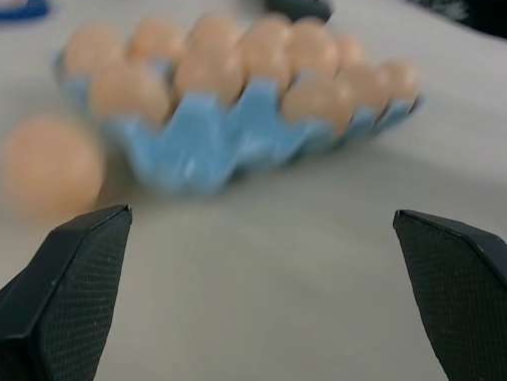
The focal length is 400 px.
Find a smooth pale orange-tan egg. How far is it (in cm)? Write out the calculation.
Position in the image: (128, 89)
Opposite edges: (91, 85), (172, 99)
Span in pixels = sqrt((172 - 91)^2 + (99 - 85)^2) = 82 px
Real span: about 4.2 cm
Distance = focal length * real span / span in pixels = 400 * 4.2 / 82 = 20.5 cm
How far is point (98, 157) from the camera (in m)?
0.171
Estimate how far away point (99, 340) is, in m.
0.079
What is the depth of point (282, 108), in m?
0.234
